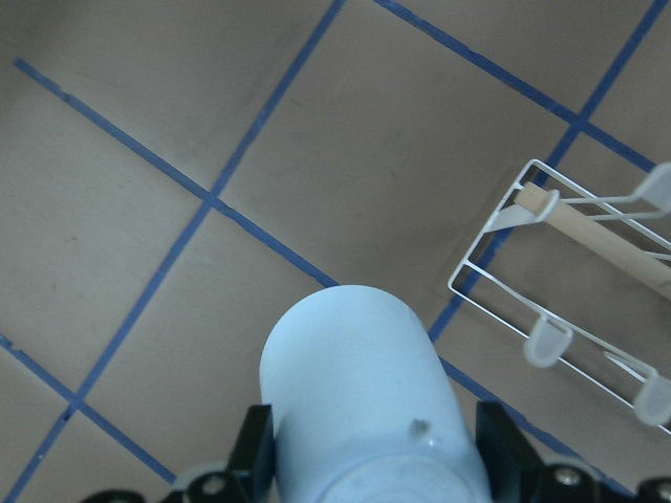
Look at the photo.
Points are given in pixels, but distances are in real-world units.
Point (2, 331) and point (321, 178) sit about 354 mm from each other.
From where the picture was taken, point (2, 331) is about 485 mm away.
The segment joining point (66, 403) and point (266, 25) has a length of 411 mm.
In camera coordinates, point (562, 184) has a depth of 416 mm.
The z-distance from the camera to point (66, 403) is 474 mm.
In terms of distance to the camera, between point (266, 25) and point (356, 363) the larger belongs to point (266, 25).
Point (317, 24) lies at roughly 448 mm from the camera.
